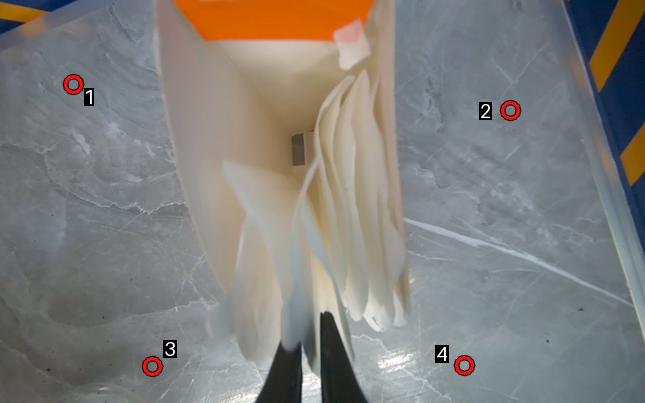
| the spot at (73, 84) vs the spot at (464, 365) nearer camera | spot at (464, 365) |
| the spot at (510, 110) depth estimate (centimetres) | 16.7 |
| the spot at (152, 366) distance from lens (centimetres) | 18.9 |
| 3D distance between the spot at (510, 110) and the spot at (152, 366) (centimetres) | 34.1 |
